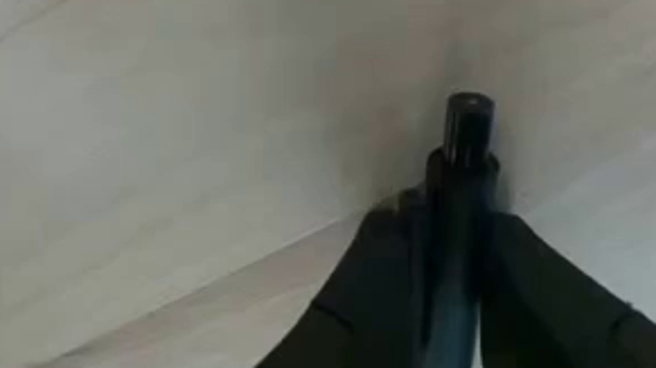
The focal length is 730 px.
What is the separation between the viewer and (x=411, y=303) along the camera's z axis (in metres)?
0.075

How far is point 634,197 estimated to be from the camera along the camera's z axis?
10.7 centimetres

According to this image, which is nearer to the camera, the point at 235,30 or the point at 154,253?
the point at 235,30

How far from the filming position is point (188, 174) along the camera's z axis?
108 millimetres

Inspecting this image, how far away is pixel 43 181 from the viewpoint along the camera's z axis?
0.110 metres

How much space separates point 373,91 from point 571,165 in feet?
0.102

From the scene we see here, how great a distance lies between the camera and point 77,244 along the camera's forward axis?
0.116 m

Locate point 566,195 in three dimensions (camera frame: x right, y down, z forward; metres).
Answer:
(0.036, 0.002, 0.107)

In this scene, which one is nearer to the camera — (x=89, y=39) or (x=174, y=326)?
(x=89, y=39)

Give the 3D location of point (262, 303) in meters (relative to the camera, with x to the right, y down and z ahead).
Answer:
(-0.010, 0.019, 0.121)

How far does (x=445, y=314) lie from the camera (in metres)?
0.100

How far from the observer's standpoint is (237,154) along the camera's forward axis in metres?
0.106

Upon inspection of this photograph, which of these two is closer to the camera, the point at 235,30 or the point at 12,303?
the point at 235,30

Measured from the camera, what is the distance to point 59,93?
10.2cm

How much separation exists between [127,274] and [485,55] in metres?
0.065

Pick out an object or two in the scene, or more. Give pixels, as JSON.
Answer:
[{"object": "black pen", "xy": [445, 326]}]

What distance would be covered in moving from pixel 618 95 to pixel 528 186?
0.018m
